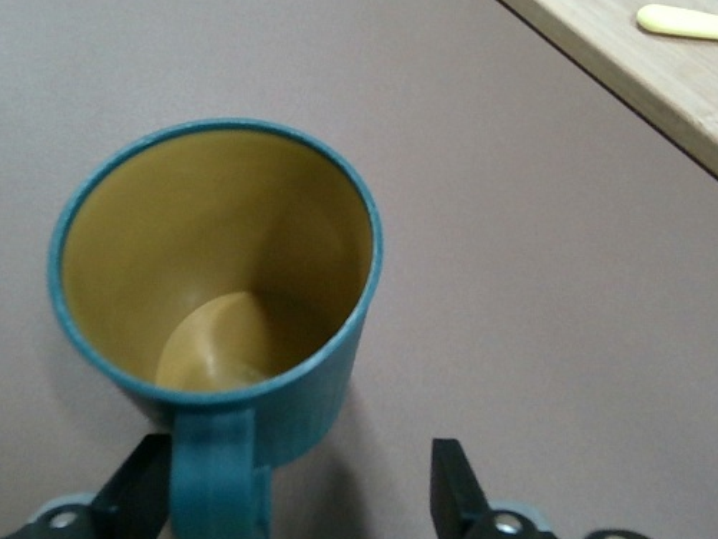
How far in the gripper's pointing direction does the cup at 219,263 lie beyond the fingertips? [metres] 0.053
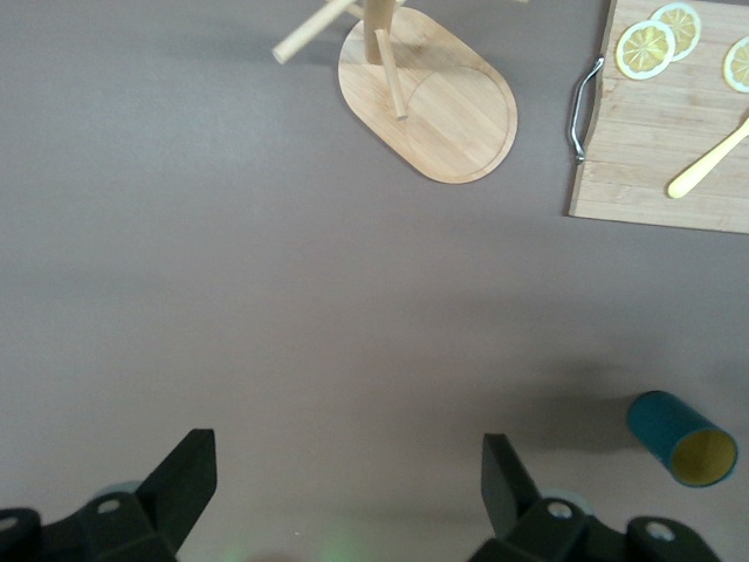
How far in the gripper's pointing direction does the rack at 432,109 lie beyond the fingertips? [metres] 0.369
